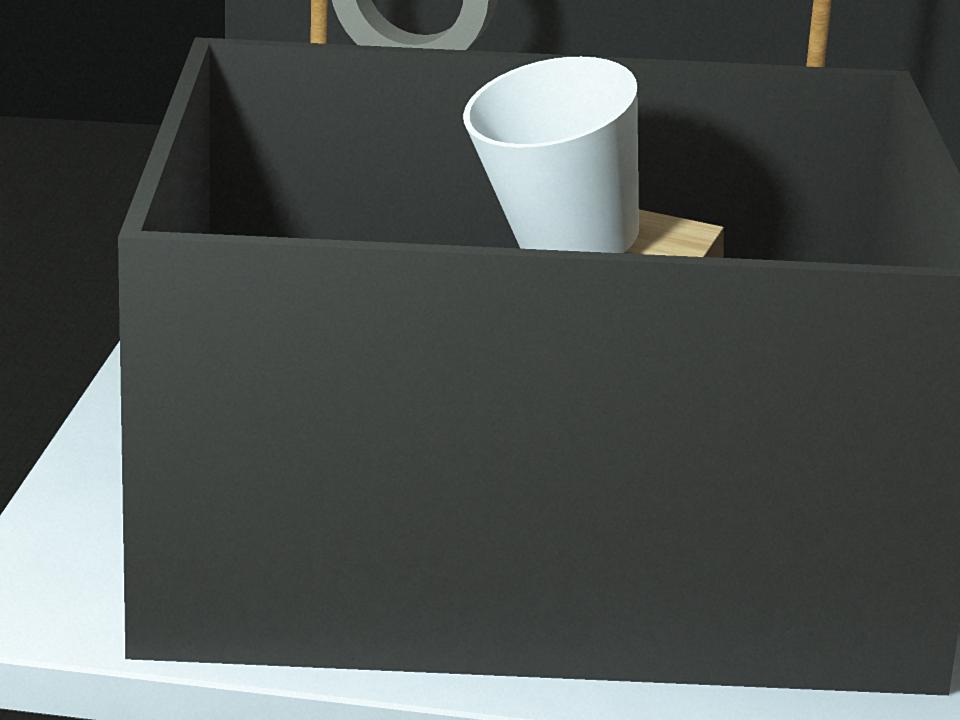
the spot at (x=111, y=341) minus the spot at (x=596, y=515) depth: 260.8 centimetres.
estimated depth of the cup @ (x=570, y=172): 120.0 centimetres.
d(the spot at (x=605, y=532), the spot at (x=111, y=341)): 268.2 centimetres.
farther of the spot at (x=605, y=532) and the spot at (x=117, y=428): The spot at (x=117, y=428).
